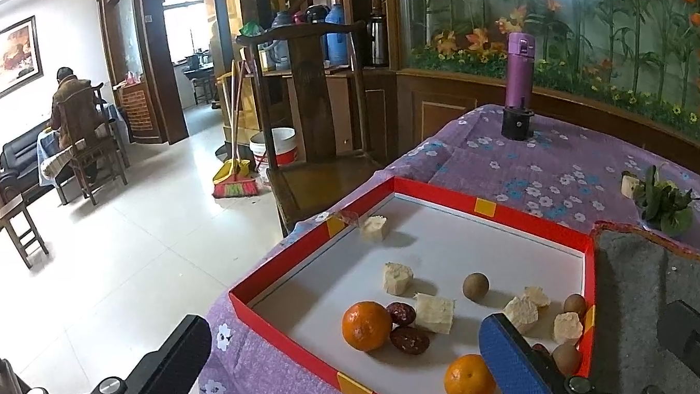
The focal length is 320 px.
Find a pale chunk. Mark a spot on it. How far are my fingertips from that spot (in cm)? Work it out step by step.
Where the fingertips would meet: pixel (343, 306), depth ~ 13.1 cm
Pale chunk: pixel (433, 311), depth ~ 21.1 cm
Forward = object depth - fingertip depth = 21.1 - 13.1 = 8.0 cm
Right of the fingertips ~ 6.3 cm
Down from the fingertips ~ 2.6 cm
Distance = sqrt(forward**2 + right**2 + down**2) = sqrt(8.0**2 + 6.3**2 + 2.6**2) = 10.5 cm
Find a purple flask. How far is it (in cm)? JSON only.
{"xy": [519, 42], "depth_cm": 52.1}
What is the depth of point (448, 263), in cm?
29.0
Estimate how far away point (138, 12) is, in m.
2.457
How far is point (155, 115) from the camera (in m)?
3.203
